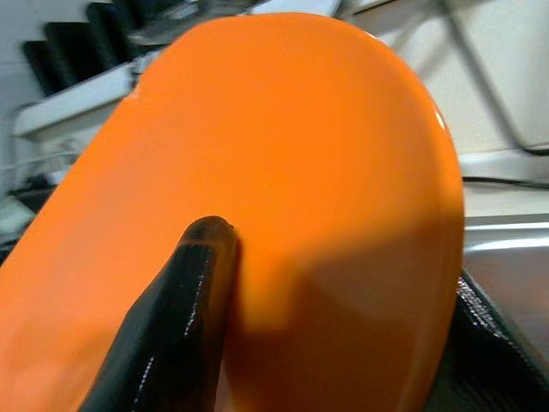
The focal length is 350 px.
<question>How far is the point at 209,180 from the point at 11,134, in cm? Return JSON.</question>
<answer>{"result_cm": 73.7}</answer>
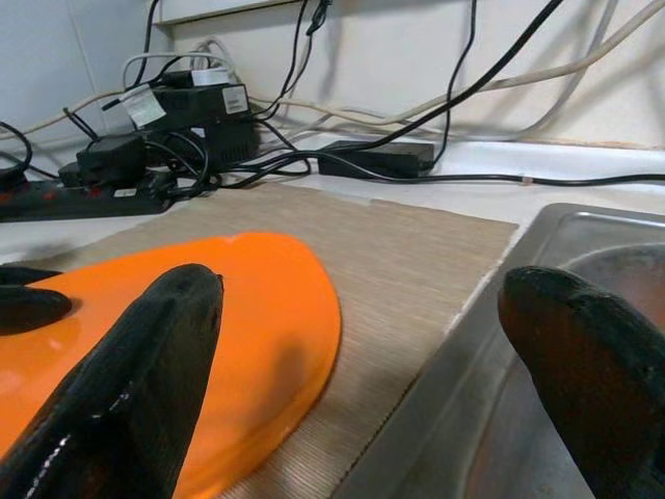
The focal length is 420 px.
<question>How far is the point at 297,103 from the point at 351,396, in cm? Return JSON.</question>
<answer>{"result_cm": 46.4}</answer>
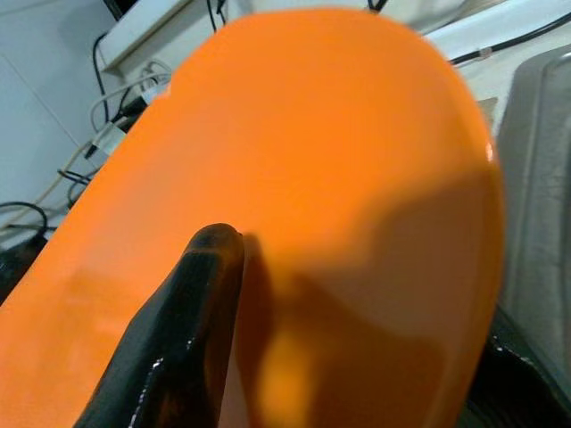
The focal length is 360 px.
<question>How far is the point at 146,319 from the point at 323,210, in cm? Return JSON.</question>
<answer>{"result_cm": 5.2}</answer>
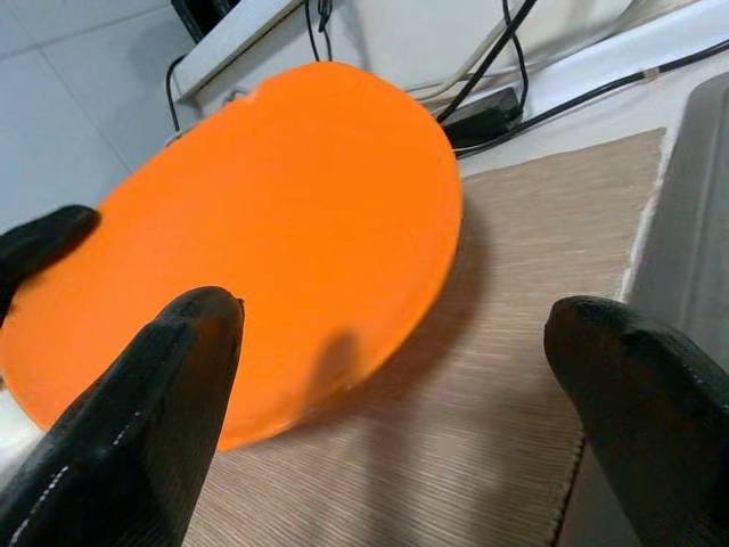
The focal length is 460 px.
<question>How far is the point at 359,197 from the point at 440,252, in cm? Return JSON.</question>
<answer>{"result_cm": 5.7}</answer>
